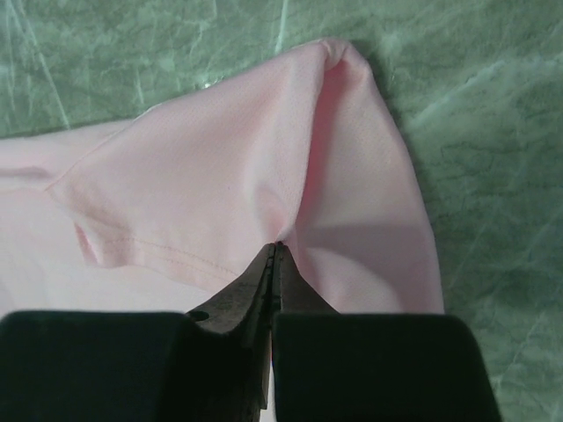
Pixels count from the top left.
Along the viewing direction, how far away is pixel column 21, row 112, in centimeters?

approx. 21.5 centimeters

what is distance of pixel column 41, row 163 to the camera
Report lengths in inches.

approx. 8.7 inches

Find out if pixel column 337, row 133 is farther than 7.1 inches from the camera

no

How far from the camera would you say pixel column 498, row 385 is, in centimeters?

approx. 14.5 centimeters

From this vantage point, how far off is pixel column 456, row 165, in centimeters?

approx. 12.3 centimeters

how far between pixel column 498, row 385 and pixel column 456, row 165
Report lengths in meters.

approx. 0.098 meters

